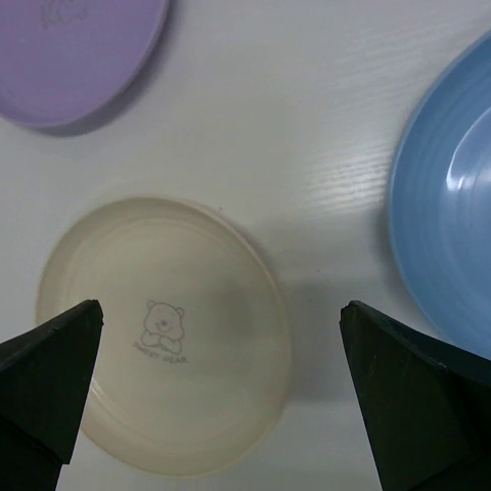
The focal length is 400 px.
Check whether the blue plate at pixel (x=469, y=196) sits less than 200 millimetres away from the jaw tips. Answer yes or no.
Yes
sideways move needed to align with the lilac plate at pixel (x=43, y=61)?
Left 137 millimetres
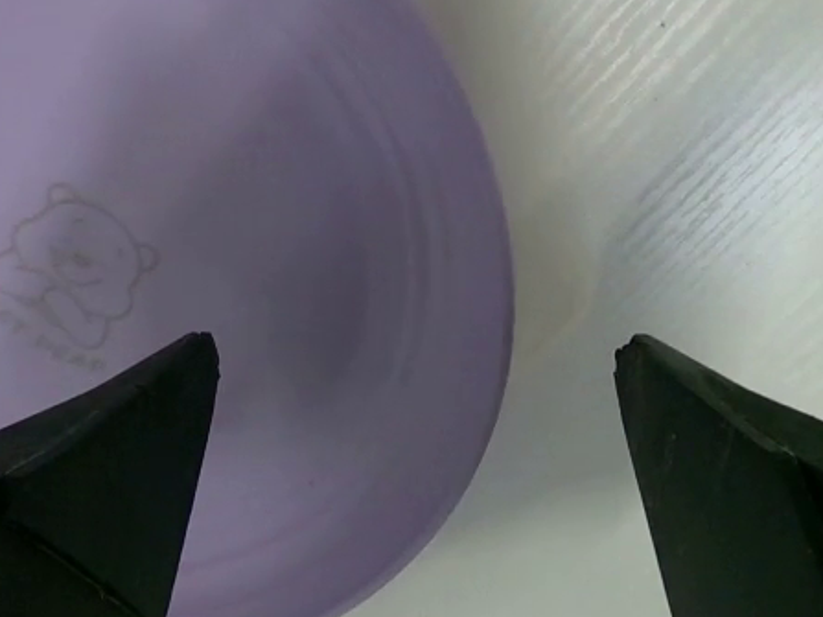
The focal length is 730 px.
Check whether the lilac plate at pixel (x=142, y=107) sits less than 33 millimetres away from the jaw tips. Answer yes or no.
No
